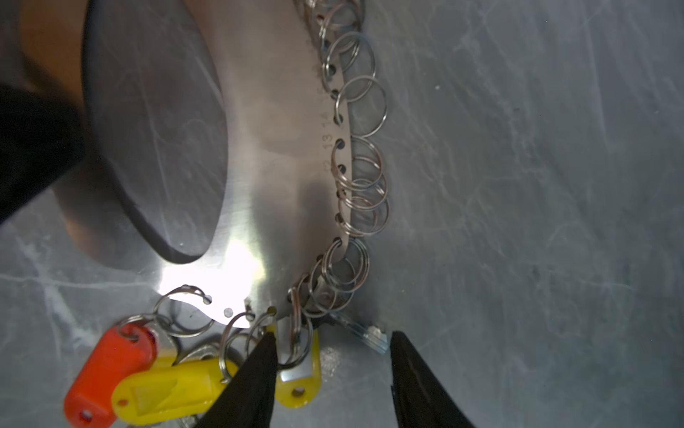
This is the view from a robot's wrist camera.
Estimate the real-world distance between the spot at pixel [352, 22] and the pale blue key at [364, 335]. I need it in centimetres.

Around 13.1 cm.

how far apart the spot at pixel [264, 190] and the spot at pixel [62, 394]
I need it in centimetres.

11.8 cm

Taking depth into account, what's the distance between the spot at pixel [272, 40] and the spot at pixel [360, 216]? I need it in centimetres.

Roughly 7.9 cm.

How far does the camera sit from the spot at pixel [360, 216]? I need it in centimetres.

Somewhere near 10.8 cm.

